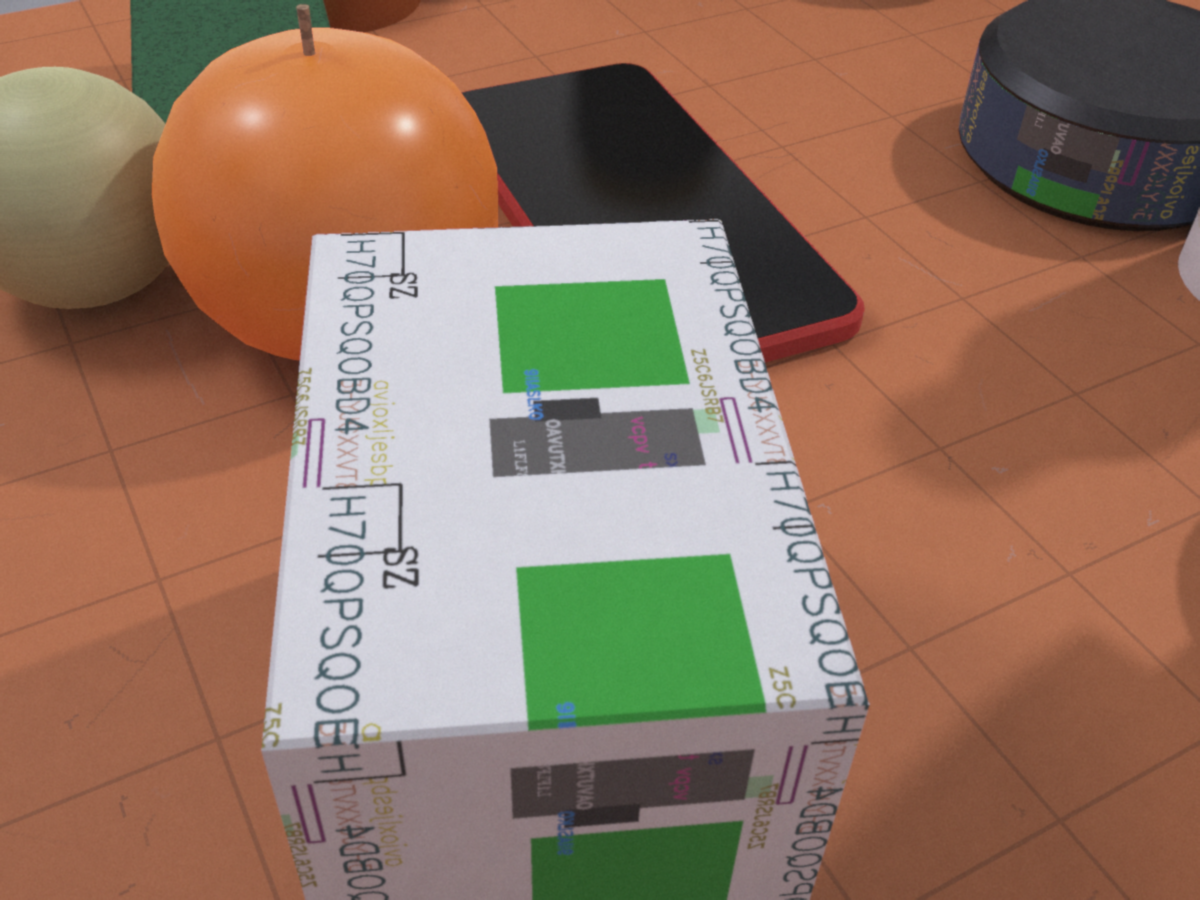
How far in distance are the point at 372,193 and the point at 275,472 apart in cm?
6.6

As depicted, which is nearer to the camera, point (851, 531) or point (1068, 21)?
point (851, 531)

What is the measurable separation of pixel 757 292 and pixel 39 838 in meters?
0.198

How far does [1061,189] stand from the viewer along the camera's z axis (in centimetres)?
34.6

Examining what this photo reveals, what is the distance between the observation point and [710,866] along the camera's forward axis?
0.555ft

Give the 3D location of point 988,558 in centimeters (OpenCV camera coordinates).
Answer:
(8.2, 2.3, 26.3)

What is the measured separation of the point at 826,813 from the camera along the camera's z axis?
162 mm

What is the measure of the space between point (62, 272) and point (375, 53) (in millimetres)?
88

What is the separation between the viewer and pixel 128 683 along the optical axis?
235 mm

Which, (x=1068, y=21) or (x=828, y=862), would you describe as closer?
(x=828, y=862)

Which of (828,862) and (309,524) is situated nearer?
(309,524)

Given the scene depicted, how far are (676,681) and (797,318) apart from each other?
175mm

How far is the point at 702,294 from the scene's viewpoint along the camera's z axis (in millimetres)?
199

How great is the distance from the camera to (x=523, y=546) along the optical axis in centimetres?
16.0

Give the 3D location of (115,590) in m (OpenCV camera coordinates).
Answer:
(-0.097, 0.028, 0.251)

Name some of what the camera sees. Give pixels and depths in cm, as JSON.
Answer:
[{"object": "box", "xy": [549, 580], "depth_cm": 15.6}]

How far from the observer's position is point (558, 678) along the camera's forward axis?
14.6 centimetres

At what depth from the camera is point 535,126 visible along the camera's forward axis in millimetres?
368
